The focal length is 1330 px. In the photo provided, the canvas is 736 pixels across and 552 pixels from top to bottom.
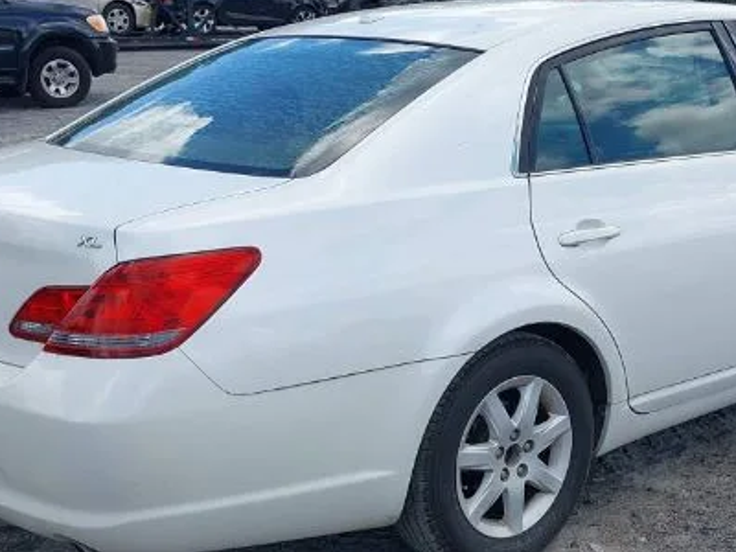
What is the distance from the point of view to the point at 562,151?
3886 mm

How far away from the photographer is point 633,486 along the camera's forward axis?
4.46 m

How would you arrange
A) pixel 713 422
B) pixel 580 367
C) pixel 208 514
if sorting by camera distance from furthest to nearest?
1. pixel 713 422
2. pixel 580 367
3. pixel 208 514

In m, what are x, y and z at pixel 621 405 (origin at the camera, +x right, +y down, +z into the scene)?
(0.77, 0.40, 4.00)

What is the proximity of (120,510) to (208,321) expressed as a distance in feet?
1.62

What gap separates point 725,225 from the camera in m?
4.17

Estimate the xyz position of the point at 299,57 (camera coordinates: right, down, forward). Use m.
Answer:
(-0.21, -0.68, 4.24)

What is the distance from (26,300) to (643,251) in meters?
1.77

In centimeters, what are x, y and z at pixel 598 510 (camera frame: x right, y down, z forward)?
(75, 77, 426)

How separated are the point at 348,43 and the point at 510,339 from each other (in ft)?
3.91

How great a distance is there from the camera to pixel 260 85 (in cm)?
409

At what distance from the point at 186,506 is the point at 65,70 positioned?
1264cm

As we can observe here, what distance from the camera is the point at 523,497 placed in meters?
3.79

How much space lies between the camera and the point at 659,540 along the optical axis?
403 cm

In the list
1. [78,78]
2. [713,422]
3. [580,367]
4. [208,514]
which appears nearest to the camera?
[208,514]

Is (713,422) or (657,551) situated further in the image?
(713,422)

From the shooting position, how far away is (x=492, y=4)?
4519mm

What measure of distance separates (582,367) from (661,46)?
3.73 feet

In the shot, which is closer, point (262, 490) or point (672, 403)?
point (262, 490)

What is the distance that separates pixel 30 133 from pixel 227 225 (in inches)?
408

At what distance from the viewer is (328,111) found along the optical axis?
3.77 meters

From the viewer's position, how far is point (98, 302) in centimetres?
312

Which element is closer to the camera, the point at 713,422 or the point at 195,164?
the point at 195,164
